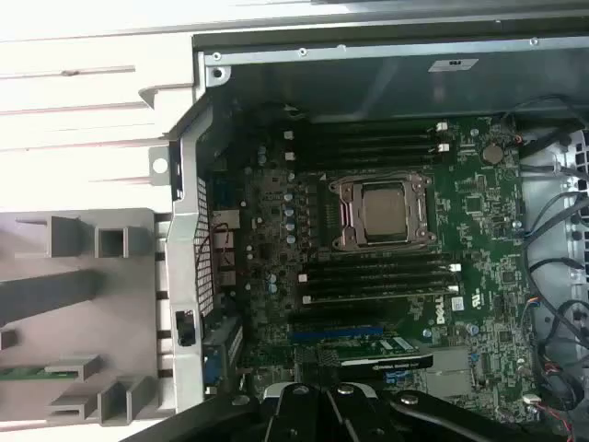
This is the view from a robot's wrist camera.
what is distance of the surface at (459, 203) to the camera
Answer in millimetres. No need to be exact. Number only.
361
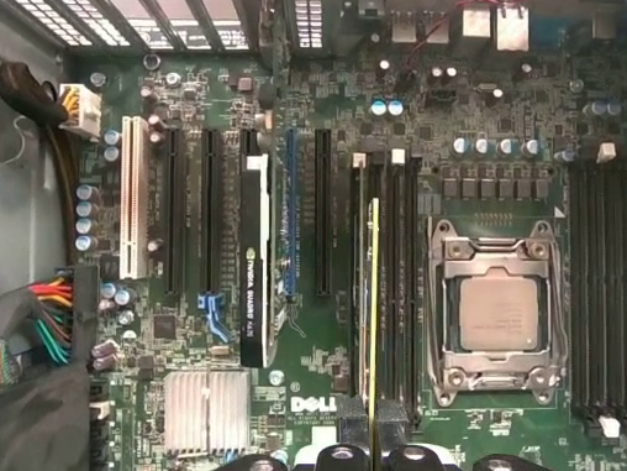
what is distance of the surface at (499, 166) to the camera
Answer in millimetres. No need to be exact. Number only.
270
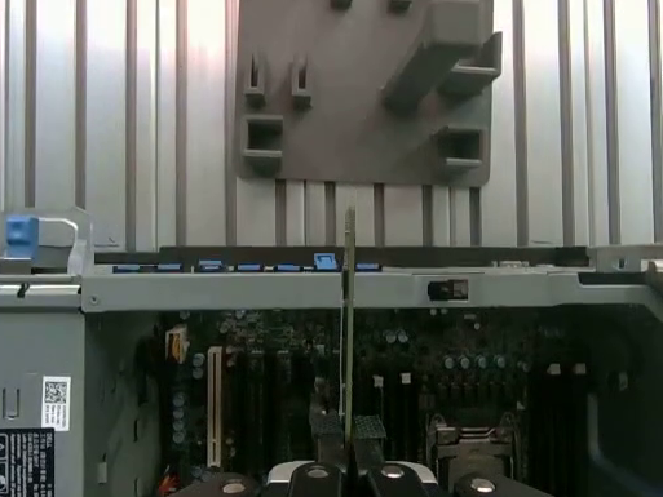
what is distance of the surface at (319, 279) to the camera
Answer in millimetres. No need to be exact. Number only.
242
